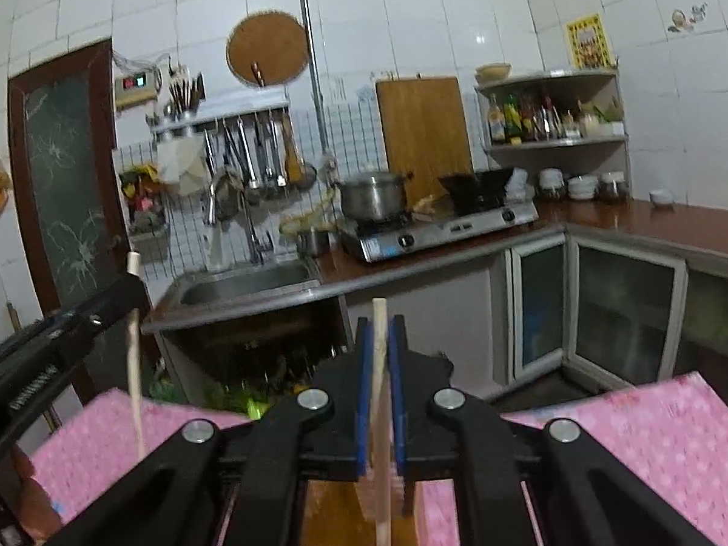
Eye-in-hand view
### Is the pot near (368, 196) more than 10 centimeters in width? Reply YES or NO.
YES

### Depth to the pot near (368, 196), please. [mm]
Its depth is about 1298 millimeters.

